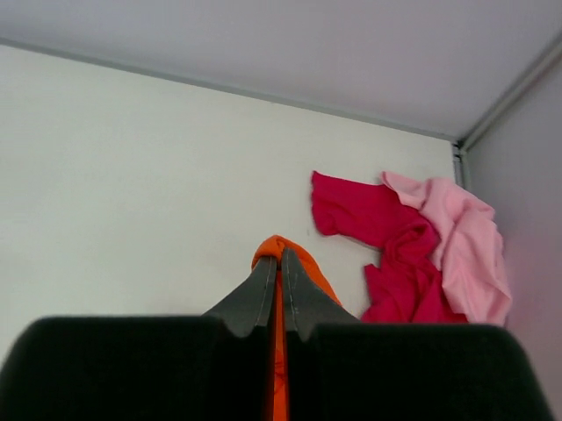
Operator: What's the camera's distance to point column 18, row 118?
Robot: About 617 millimeters.
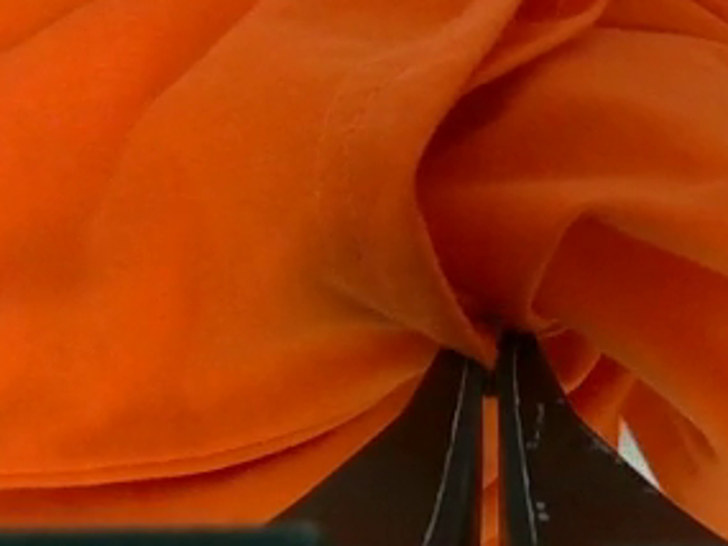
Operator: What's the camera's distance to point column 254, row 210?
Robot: About 190 millimeters.
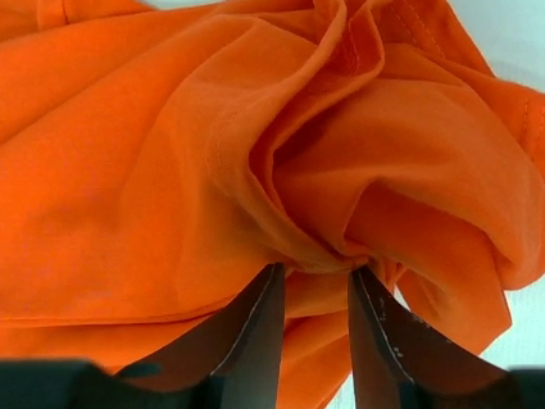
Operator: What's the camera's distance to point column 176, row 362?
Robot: About 79 millimeters.
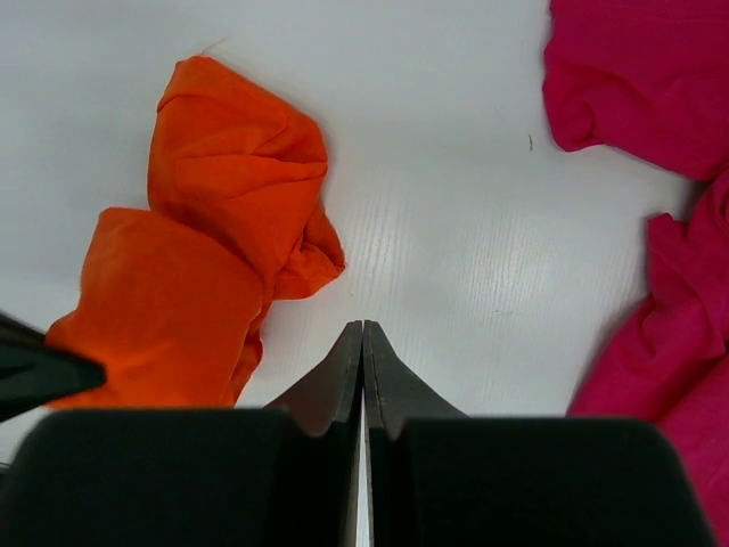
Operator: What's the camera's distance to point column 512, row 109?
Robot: About 369 millimeters.
